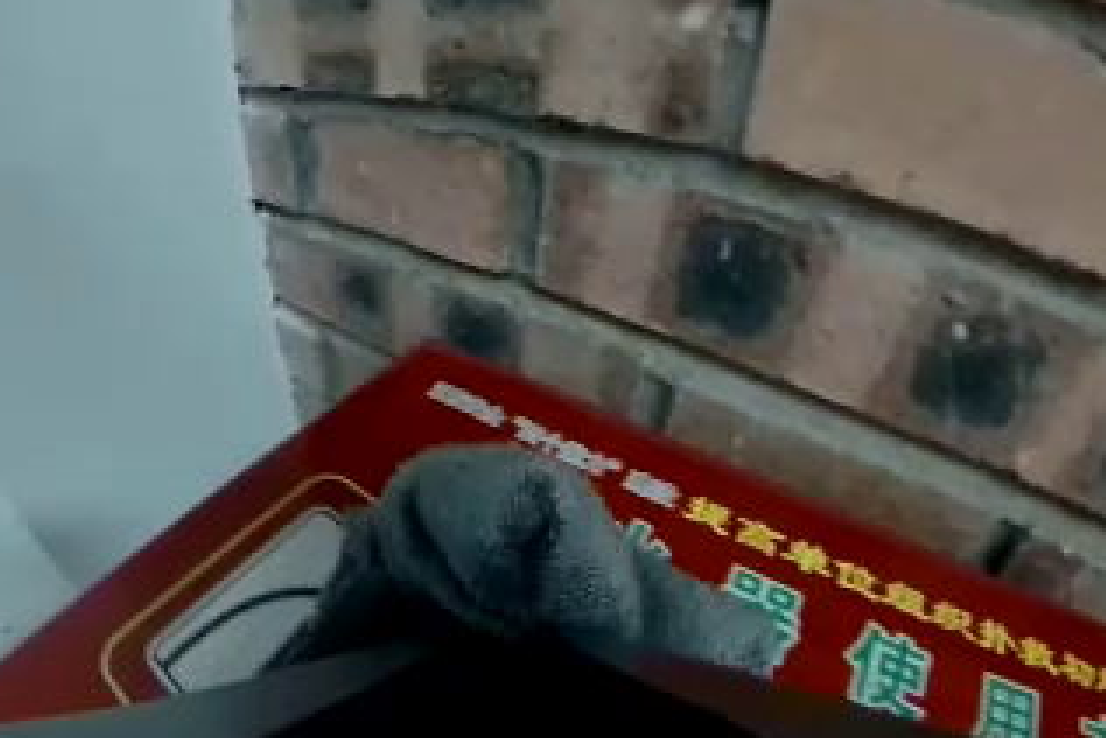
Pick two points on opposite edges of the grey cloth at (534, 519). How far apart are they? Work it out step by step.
Real size ≈ 3.8 cm
Edges: (532, 636), (536, 451)
Size in pixels = √((536 − 532)² + (636 − 451)²) = 185 px
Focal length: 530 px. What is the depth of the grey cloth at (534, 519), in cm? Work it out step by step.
Depth = focal length × real size ÷ size in pixels = 530 × 3.8 ÷ 185 = 10.9 cm
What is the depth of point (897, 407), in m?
0.13
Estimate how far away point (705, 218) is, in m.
0.14
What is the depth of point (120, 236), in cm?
21.8
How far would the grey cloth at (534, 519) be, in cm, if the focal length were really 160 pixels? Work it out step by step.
Depth = focal length × real size ÷ size in pixels = 160 × 3.8 ÷ 185 = 3.3 cm
